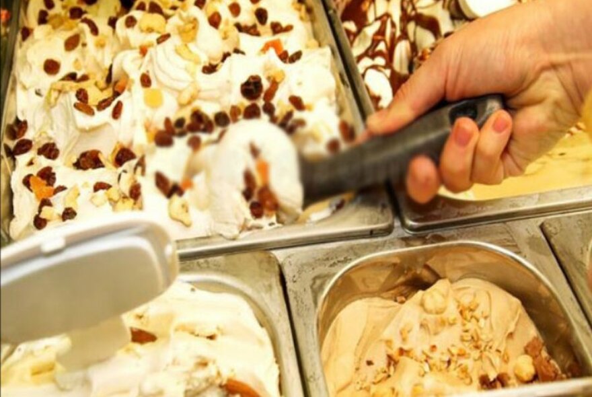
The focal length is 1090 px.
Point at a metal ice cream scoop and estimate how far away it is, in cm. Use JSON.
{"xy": [391, 151], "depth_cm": 62.7}
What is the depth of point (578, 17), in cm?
94.0
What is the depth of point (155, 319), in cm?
86.3
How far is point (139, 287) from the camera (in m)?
0.705
